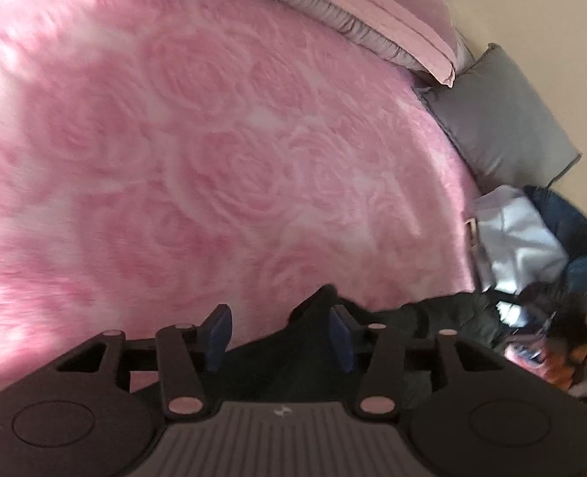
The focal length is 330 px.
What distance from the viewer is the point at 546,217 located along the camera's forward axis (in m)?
0.50

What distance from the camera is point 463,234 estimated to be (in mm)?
510

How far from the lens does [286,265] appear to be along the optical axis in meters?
0.26

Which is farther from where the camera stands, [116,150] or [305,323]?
[116,150]

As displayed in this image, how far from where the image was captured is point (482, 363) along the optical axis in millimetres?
76

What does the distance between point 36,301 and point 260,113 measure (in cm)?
25.7

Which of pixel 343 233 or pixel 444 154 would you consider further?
pixel 444 154

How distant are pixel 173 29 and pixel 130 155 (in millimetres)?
173

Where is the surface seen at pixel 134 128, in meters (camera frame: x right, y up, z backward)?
(-0.119, 0.083, -0.217)

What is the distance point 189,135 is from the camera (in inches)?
9.73

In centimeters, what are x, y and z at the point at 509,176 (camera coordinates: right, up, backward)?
(52.3, 14.7, -66.0)

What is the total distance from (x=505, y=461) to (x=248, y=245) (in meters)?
0.22

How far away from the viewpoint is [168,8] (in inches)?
11.08

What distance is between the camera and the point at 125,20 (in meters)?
0.24

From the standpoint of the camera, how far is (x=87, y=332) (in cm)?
15.2

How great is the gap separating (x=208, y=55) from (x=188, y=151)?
13.1cm

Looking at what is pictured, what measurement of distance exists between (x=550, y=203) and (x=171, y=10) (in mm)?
733

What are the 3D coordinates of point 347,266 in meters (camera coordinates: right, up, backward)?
(0.050, -0.026, -0.299)

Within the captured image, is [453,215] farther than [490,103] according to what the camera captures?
No

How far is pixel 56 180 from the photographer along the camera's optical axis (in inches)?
6.60

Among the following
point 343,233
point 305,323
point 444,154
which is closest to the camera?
point 305,323

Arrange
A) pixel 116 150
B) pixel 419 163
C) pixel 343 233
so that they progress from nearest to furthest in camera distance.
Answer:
pixel 116 150
pixel 343 233
pixel 419 163

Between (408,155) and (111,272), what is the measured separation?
0.44 metres
